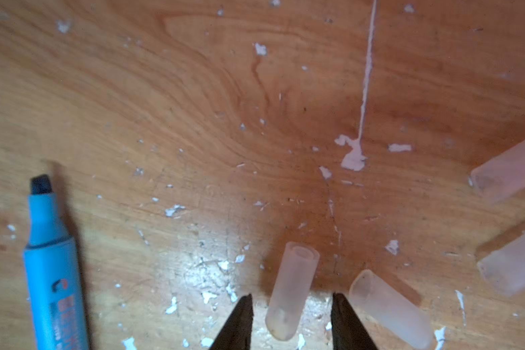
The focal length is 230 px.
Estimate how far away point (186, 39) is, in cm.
9.2
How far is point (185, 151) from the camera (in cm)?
9.8
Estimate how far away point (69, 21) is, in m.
0.090
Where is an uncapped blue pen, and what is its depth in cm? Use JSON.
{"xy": [54, 289], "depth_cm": 9.4}
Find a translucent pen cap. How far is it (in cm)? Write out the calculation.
Position in the image: (292, 293)
Edges: (277, 339), (304, 246)
Size in pixels = √((304 - 277)² + (339 - 246)²) = 97 px
Actual size ≈ 4.7 cm
Distance from the camera = focal length · actual size / size in pixels = 230 · 4.7 / 97 = 11.1 cm
